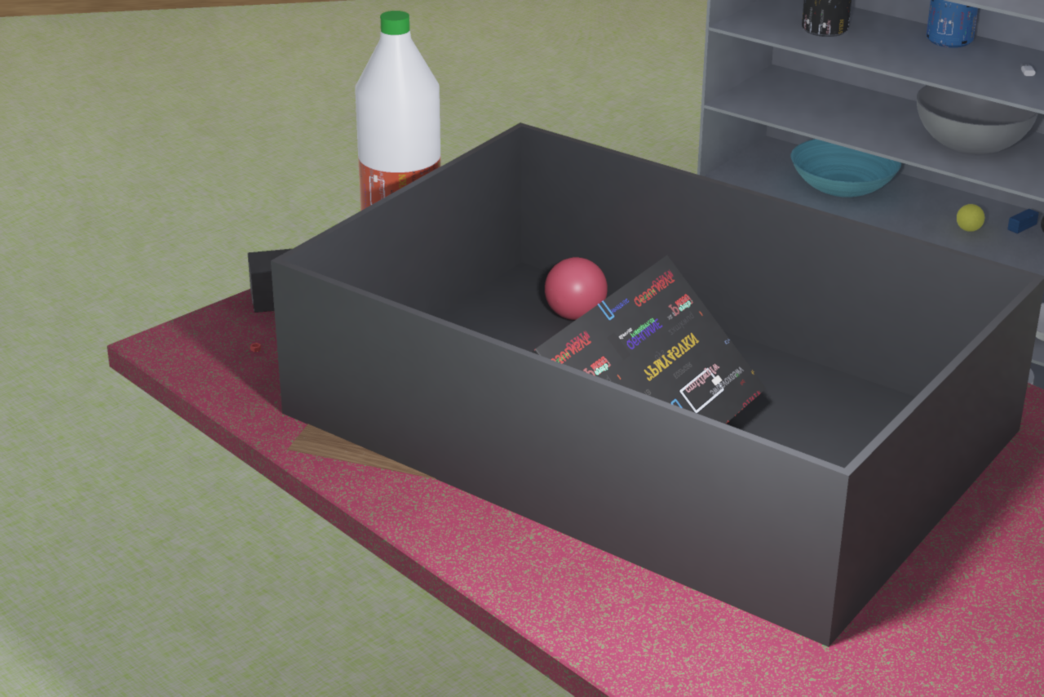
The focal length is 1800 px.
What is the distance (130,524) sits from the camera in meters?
2.629

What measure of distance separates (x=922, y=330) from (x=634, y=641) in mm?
486

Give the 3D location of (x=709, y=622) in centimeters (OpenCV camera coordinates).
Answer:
(15.6, 22.8, 149.9)

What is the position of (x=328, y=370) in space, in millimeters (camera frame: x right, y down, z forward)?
(-183, 21, 1704)

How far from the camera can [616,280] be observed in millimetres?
1969

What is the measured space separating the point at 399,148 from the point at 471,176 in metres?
0.085

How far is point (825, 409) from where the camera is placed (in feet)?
5.833

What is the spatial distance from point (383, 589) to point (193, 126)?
65.82 inches

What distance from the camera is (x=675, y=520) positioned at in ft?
4.971

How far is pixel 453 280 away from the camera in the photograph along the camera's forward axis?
76.30 inches

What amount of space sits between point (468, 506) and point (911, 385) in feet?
1.564

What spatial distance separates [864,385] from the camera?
5.960ft

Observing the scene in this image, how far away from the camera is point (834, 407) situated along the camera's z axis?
1781mm

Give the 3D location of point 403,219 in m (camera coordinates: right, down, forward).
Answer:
(-0.121, -0.131, 1.828)

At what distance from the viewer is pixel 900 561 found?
5.123ft

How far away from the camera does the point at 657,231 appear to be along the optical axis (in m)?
1.906

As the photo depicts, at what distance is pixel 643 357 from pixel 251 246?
73.18 inches

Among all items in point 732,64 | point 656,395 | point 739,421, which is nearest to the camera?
point 656,395

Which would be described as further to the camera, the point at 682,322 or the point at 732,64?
the point at 732,64

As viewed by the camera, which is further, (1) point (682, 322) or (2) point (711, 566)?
(1) point (682, 322)

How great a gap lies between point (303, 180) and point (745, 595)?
2.287 m

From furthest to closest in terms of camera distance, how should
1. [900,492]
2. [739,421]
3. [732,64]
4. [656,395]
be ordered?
[732,64]
[739,421]
[656,395]
[900,492]

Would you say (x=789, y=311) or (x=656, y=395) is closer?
(x=656, y=395)
